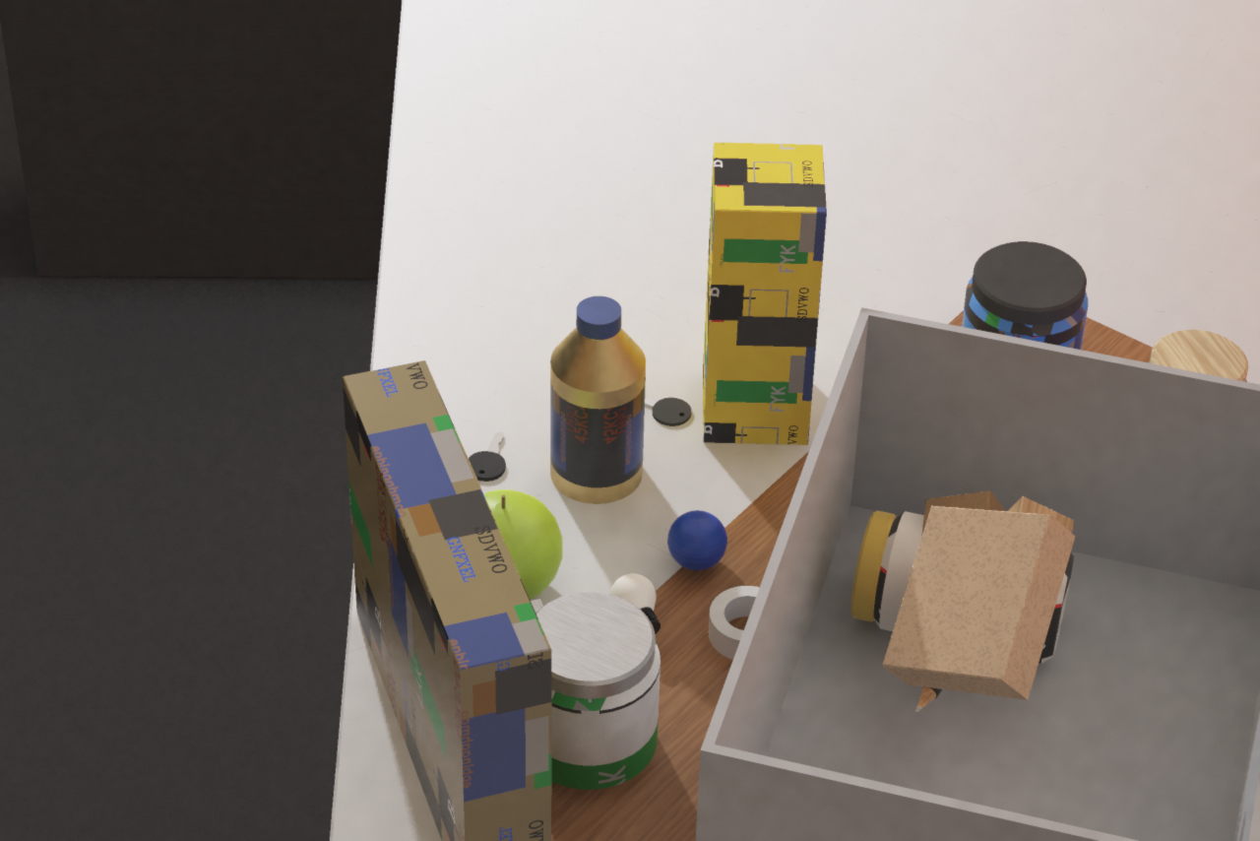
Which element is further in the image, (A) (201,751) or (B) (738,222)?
(A) (201,751)

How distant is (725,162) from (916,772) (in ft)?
1.40

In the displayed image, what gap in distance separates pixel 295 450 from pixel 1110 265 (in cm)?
110.8

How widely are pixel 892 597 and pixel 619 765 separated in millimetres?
210

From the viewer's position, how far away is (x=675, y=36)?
93.61 inches

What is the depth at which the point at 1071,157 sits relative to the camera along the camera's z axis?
2.26 meters

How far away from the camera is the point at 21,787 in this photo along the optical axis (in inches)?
103.76

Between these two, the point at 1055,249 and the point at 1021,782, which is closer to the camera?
the point at 1021,782

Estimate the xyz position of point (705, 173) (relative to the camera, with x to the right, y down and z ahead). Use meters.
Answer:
(0.059, -0.193, 2.234)

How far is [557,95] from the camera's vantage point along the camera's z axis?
2311 millimetres

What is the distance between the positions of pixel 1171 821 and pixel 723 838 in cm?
31.4

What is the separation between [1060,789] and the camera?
1.76m

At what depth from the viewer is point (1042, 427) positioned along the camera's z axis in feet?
6.08

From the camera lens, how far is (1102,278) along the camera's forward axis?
2145 mm

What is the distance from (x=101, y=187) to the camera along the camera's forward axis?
10.232ft

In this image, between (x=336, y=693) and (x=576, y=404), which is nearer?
(x=576, y=404)

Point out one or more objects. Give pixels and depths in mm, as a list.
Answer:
- jar (600, 689): 1692 mm
- box (763, 291): 1906 mm

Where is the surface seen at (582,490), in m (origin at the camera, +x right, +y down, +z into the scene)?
(-0.032, 0.048, 1.941)
